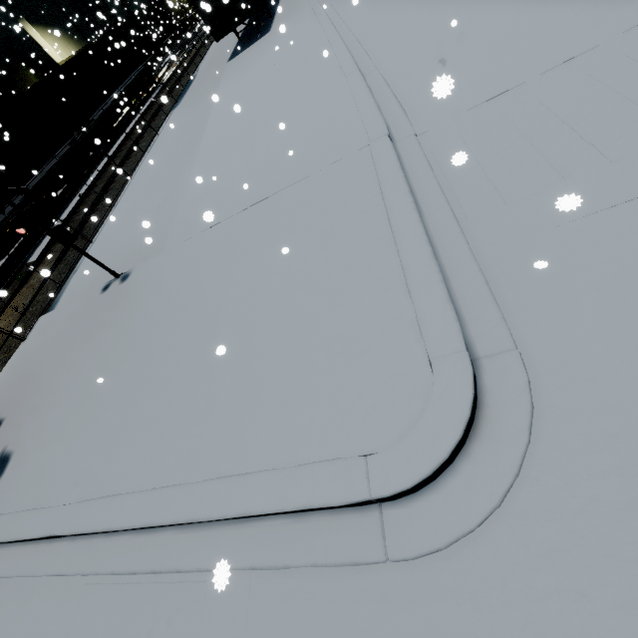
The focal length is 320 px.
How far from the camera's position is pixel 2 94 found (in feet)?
80.2

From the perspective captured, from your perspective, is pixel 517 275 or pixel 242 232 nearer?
pixel 517 275

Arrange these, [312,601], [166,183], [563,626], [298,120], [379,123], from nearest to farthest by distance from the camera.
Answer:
[563,626] → [312,601] → [379,123] → [298,120] → [166,183]

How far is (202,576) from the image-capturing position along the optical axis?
3139 millimetres

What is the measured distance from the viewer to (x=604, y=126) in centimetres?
376

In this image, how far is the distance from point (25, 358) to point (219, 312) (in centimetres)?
639

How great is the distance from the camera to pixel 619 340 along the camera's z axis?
2.56 m

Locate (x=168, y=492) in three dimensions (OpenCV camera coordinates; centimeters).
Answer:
(-164, 190, 349)

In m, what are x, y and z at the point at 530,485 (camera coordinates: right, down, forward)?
(1.55, 1.22, 2.34)

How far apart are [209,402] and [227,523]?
1.36m

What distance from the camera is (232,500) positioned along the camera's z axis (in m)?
3.07

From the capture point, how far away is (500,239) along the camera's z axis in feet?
11.8

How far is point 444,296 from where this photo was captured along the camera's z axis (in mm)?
3197

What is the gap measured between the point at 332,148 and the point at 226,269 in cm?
309

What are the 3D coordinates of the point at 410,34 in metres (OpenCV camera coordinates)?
(2.29, -7.14, 8.00)

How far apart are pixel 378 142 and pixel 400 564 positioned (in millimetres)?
5693

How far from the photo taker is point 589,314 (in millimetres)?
2768

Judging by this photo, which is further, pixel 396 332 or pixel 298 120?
pixel 298 120

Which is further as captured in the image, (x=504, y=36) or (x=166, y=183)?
(x=166, y=183)

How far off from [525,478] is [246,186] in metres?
6.24

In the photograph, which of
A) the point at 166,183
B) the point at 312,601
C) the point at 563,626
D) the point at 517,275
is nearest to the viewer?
the point at 563,626

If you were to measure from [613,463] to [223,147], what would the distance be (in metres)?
10.5

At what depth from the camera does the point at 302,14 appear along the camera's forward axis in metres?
14.4
